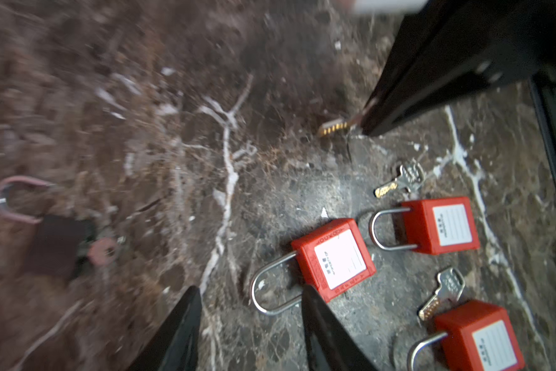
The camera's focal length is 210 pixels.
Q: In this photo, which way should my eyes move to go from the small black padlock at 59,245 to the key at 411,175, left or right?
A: right
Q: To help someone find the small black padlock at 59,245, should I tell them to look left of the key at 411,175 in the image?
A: yes
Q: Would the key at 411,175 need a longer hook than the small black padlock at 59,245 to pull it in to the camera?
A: yes
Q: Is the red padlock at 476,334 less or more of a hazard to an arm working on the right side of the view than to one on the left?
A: more
